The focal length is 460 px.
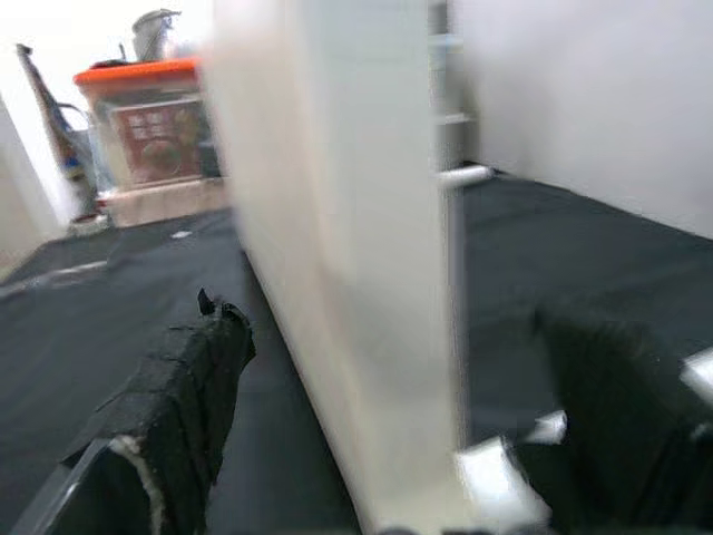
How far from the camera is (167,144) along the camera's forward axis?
1.083m

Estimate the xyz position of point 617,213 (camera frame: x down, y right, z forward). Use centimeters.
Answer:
(-7.0, 31.8, 56.2)

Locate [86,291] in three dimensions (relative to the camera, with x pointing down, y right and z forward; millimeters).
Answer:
(26, -332, 544)

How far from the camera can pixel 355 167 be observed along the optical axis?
0.111m

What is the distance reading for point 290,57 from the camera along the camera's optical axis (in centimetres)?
10.6

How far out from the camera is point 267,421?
299 mm

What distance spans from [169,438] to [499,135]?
0.813m

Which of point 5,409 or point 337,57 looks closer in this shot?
point 337,57

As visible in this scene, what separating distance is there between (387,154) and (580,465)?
7.9 cm

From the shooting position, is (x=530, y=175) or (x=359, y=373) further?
(x=530, y=175)

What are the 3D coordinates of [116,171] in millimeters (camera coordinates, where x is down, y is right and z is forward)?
(-243, -603, 1109)

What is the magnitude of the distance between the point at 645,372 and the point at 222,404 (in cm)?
7.3

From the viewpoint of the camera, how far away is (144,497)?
63 mm

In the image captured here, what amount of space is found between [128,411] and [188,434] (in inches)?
0.43

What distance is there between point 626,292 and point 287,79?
38.9 cm

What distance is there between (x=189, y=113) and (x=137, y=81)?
0.127 metres

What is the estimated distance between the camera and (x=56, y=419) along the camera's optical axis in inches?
13.16

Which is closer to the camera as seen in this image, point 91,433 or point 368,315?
point 91,433

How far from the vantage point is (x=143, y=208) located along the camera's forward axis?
1.092 m

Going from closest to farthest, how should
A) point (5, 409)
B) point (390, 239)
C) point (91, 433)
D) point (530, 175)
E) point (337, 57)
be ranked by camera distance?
point (91, 433)
point (337, 57)
point (390, 239)
point (5, 409)
point (530, 175)

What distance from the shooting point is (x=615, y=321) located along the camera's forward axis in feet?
0.286

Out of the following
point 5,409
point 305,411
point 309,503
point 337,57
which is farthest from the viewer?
point 5,409

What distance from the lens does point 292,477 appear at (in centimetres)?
25.5
